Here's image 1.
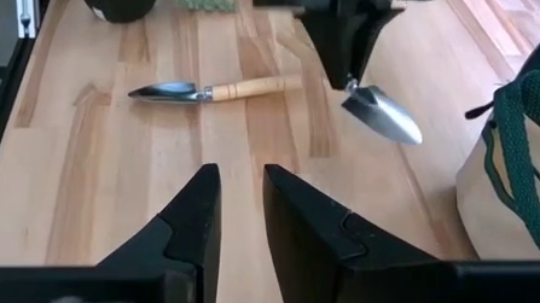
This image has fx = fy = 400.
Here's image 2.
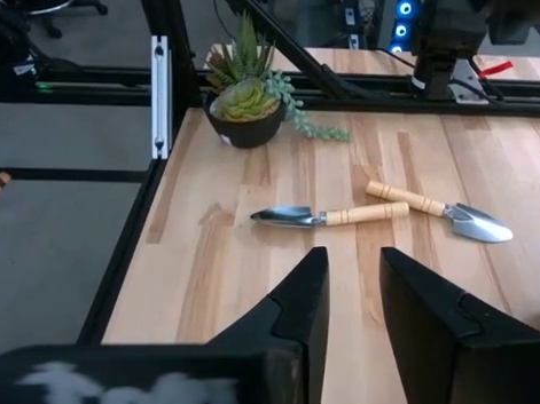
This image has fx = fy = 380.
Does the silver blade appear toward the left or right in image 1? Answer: left
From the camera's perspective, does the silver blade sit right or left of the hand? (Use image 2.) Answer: right
